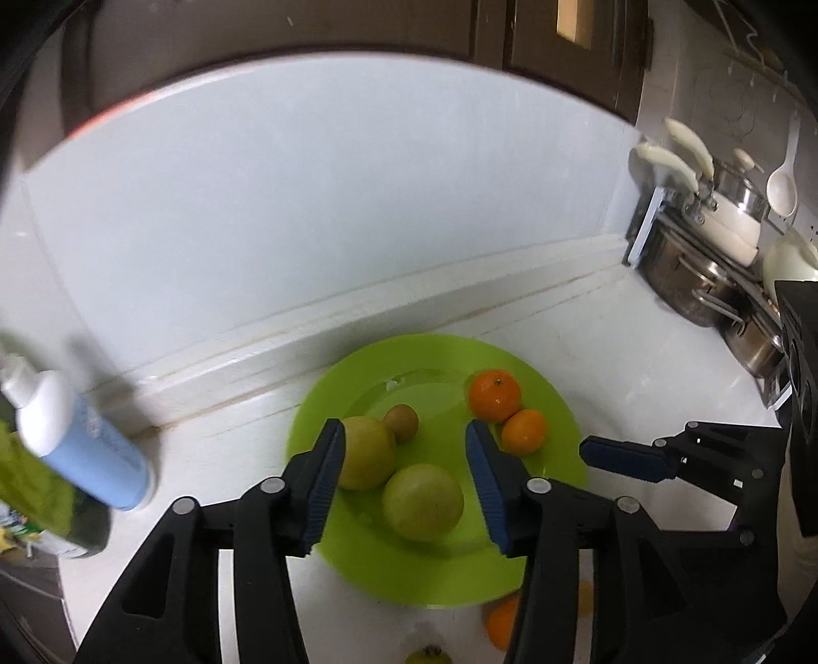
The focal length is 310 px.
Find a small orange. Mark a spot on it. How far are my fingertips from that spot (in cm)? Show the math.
Where the fingertips would meet: at (404, 428), depth ≈ 13.1 cm
Small orange: at (495, 395), depth ≈ 22.2 cm
Forward = object depth - fingertip depth = 22.2 - 13.1 = 9.1 cm
Right of the fingertips ≈ 6.6 cm
Down from the fingertips ≈ 0.1 cm
Straight-line distance = √(forward² + right² + down²) = √(9.1² + 6.6² + 0.1²) = 11.2 cm
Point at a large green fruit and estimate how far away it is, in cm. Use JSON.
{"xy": [367, 467], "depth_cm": 17.7}
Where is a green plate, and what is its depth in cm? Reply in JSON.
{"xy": [427, 372], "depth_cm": 26.8}
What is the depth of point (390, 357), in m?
0.27
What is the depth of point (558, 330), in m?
0.33
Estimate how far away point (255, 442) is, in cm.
22.4
